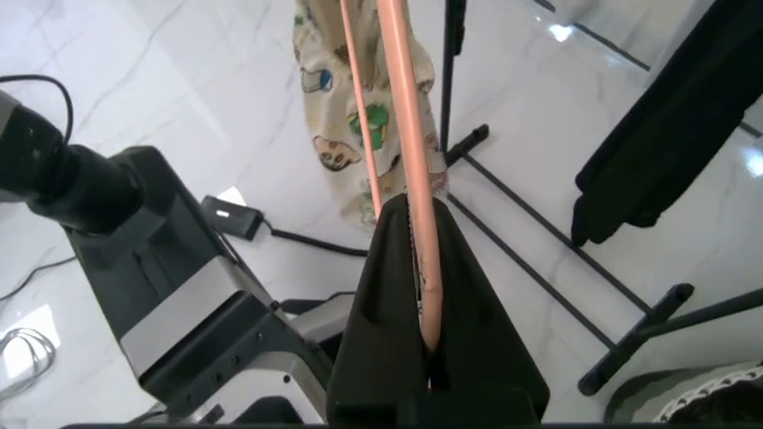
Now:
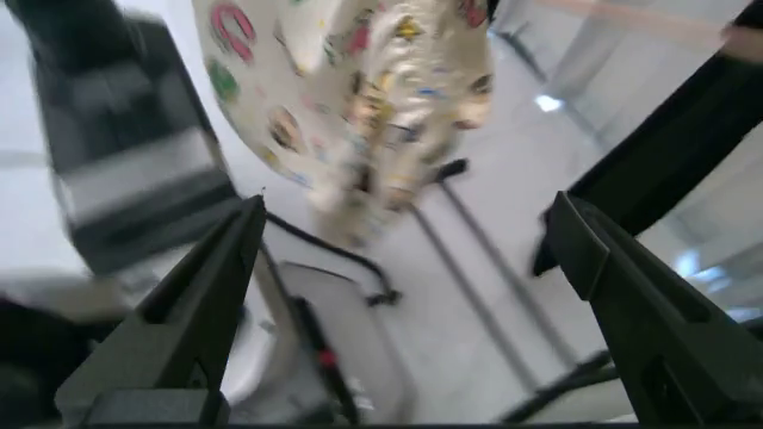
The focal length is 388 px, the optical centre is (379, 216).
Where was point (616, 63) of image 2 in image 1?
out of view
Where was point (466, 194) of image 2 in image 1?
[493, 164]
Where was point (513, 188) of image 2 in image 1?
[542, 140]
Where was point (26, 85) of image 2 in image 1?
hidden
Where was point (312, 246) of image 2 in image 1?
[359, 257]
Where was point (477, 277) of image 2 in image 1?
[526, 244]
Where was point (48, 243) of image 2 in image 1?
hidden
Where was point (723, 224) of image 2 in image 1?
out of view
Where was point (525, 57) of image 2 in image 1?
out of view
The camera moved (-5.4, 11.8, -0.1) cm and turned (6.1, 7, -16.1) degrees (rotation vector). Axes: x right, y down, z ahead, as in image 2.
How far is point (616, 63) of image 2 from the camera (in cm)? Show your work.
In image 1: out of view, so can't triangulate
Depth by eye ≈ 140.2 cm
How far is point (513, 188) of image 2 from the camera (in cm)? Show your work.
In image 1: (542, 140)
Lens distortion: small
Corrected for the turn = (542, 140) rotated by (-6.1, -7, 16.1) degrees = (496, 223)
Shift in y = 223 - 188 = 35 px
Pixels from centre = 223 - 216 = 7 px
Depth = (focal length * move down - pixels from centre * move ahead) / shift = (388 * 11.8 - 7 * (-0.1)) / 35 = (4578.4 - (-0.7)) / 35 = 4579.1 / 35 = 130.8 cm
